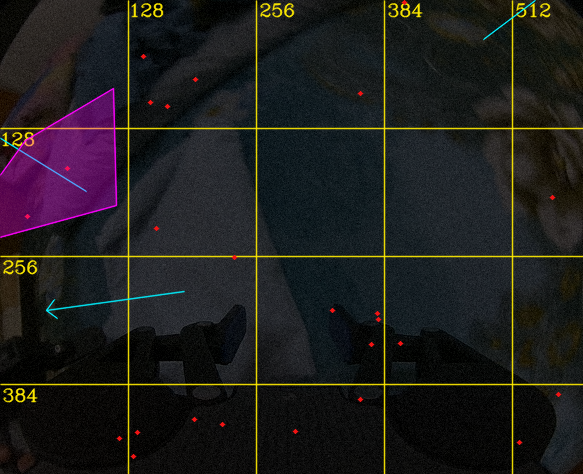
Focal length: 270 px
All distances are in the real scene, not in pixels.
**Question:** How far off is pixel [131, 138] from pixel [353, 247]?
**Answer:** It comes to 35.3cm.

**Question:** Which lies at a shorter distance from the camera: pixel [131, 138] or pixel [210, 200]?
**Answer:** Pixel [210, 200], I think.

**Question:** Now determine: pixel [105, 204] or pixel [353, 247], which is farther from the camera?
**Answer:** It's pixel [105, 204].

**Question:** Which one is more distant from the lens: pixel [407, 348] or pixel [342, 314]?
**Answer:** Pixel [342, 314], by depth.

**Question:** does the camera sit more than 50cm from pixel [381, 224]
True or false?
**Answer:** False

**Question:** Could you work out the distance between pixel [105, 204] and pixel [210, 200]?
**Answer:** Roughly 28.7cm in a straight line.

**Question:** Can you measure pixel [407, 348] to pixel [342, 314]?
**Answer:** The distance is about 3.9cm.

